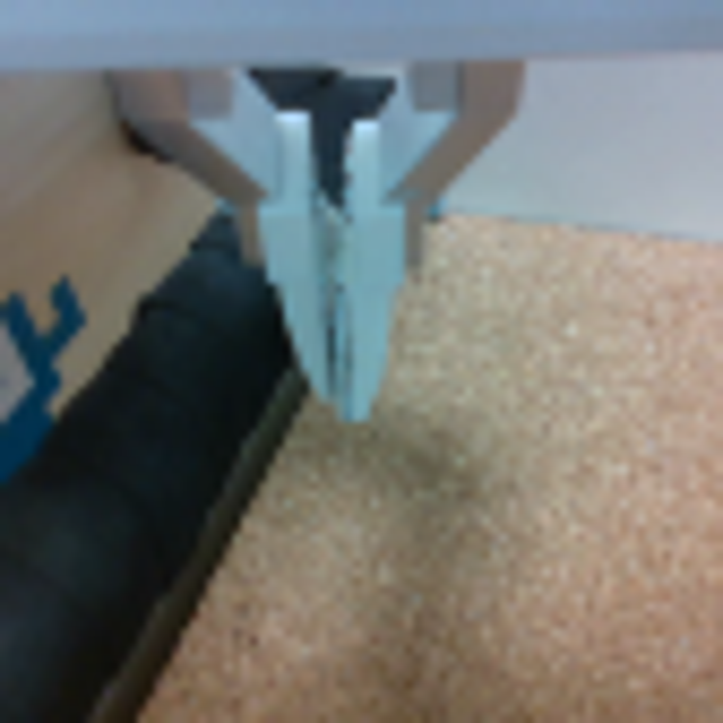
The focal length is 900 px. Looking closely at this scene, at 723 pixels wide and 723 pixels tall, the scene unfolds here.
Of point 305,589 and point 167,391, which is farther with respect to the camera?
point 305,589

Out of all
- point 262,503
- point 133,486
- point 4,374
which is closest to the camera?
point 133,486

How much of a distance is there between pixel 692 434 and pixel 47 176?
0.240 metres

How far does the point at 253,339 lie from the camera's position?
18.2 centimetres

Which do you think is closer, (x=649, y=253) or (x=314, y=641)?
(x=314, y=641)

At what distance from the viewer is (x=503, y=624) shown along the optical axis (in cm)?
29.2

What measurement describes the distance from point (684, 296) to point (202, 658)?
0.248m

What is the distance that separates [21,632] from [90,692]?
1.8 cm

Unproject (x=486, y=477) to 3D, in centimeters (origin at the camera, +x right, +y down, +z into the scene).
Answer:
(4.3, 4.3, 33.6)

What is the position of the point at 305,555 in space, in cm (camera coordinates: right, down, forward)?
(-2.3, 6.8, 32.1)

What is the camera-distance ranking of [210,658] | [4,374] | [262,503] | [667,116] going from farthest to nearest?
1. [667,116]
2. [262,503]
3. [210,658]
4. [4,374]

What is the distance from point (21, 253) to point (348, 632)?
0.155 metres

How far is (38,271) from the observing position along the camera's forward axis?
0.798ft

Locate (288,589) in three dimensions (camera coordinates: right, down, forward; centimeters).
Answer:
(-2.8, 7.8, 31.1)

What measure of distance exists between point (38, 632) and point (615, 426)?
25.1 cm

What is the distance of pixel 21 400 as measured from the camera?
24.4 cm

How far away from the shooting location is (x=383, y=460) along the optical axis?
0.348 m

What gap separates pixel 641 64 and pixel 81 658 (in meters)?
0.338

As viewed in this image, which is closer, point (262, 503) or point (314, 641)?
point (314, 641)

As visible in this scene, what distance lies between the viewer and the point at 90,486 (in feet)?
0.503

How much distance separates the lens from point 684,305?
391 millimetres

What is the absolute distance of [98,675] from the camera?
15.0 cm

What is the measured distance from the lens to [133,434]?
0.162 metres
